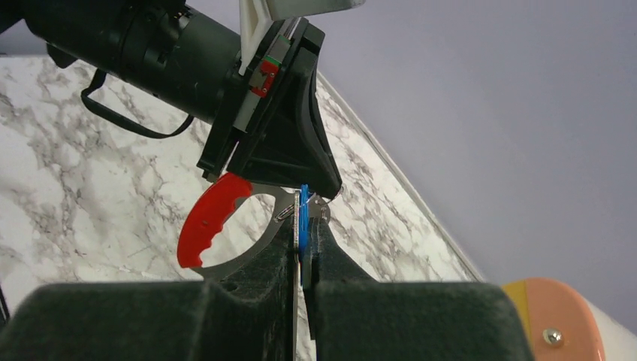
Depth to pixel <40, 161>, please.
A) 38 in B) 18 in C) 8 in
B)
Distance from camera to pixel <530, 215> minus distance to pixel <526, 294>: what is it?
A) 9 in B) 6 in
B)
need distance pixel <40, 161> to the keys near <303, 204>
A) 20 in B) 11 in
A)
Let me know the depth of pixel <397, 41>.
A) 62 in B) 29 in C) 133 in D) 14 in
B)
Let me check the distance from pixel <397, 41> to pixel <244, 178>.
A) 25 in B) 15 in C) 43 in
A)
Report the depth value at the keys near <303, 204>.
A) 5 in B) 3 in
A)
